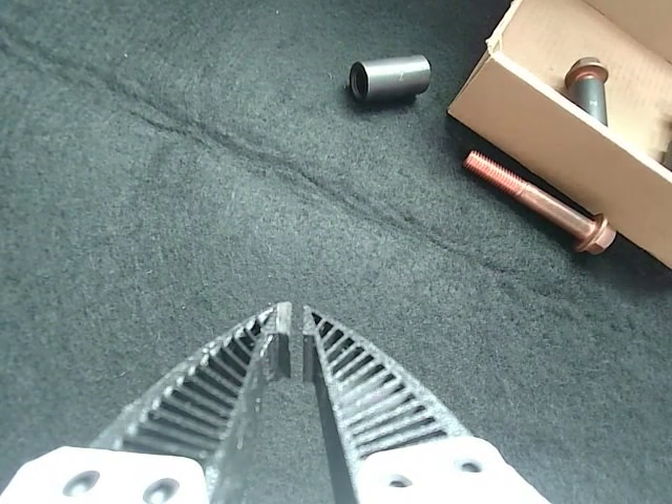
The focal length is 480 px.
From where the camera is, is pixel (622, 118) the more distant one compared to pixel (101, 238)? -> yes
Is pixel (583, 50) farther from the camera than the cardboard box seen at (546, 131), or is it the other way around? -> pixel (583, 50)
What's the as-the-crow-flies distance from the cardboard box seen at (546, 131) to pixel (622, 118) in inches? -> 3.5 inches
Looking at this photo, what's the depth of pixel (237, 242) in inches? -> 7.5 inches
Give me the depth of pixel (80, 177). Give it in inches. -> 7.2 inches
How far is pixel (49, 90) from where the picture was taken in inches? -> 7.5 inches
